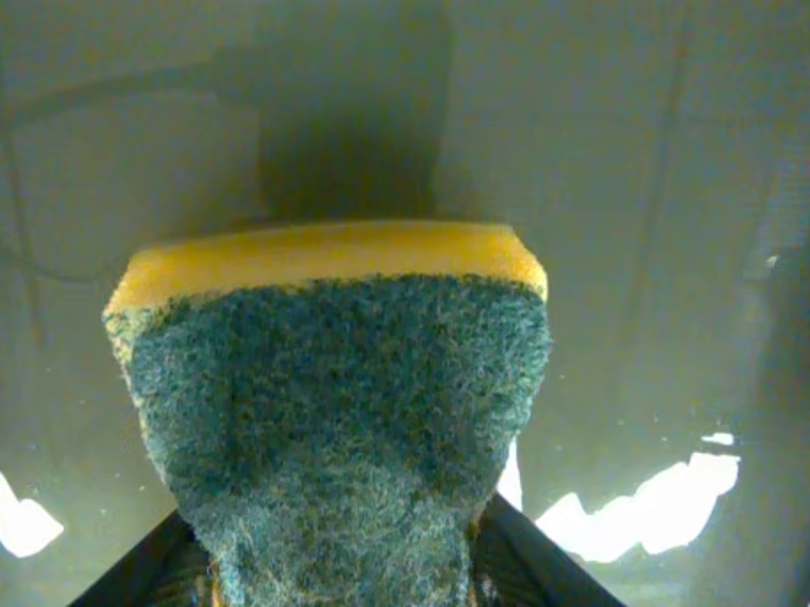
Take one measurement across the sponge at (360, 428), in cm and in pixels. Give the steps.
Actual size ≈ 4.7 cm
Endpoints: (144, 430), (521, 427)
Size in the image = √((521 − 144)² + (430 − 427)²) = 377 px
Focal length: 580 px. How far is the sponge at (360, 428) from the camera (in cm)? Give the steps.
Depth = focal length × actual size ÷ size in the image = 580 × 4.7 ÷ 377 = 7.2 cm
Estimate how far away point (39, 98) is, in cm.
8.1
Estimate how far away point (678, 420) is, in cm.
10.1
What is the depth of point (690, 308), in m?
0.094
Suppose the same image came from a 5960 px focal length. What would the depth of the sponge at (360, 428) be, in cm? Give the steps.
Depth = focal length × actual size ÷ size in the image = 5960 × 4.7 ÷ 377 = 74.3 cm
